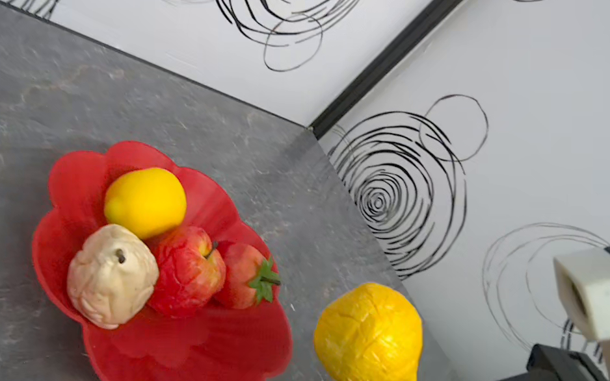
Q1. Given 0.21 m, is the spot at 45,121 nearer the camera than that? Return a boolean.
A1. False

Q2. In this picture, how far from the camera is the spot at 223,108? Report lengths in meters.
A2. Depth: 0.725 m.

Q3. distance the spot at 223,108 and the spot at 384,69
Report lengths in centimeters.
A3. About 39.1 cm, straight-line.

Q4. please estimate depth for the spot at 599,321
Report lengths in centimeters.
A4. 22.3 cm.

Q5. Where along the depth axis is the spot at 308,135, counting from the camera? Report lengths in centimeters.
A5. It's 95.0 cm away.

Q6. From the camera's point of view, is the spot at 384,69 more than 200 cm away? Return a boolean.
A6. False

